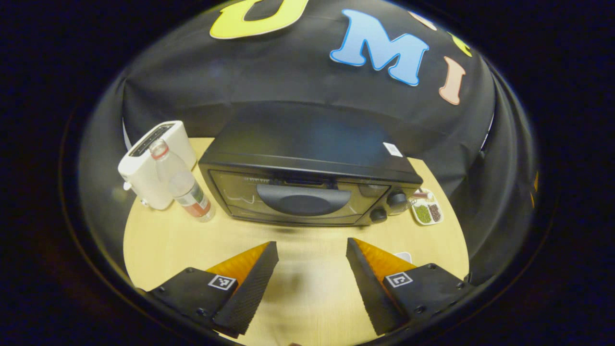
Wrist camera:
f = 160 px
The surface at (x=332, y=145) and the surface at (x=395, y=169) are 9.8 centimetres apart.
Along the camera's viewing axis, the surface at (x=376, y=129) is 28.6 centimetres out.
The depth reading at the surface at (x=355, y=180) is 17.3 centimetres.
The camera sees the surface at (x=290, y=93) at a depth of 44.8 centimetres.
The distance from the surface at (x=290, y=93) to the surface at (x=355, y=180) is 44.0 centimetres.
